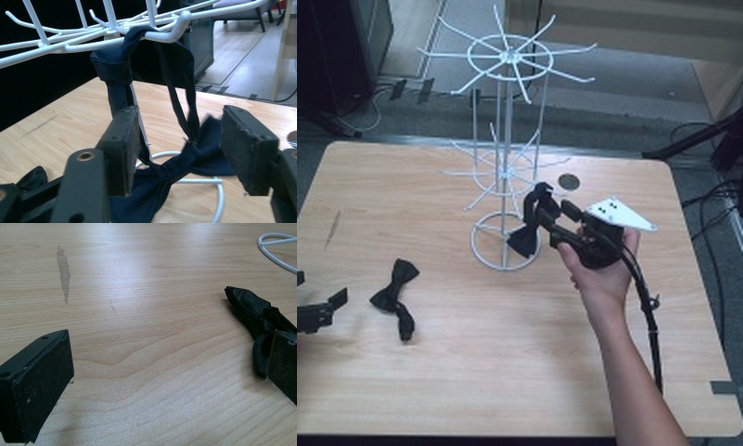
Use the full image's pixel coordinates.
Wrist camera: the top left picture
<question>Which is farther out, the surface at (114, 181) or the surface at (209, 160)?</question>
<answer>the surface at (209, 160)</answer>
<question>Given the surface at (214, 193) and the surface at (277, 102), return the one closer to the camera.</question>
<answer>the surface at (214, 193)</answer>
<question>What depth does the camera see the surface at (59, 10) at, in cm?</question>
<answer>109.6 cm</answer>
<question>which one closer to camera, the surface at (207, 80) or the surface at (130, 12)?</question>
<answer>the surface at (130, 12)</answer>
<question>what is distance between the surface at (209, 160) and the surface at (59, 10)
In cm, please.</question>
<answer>116.2 cm</answer>
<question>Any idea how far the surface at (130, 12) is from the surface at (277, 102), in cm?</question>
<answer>116.6 cm</answer>
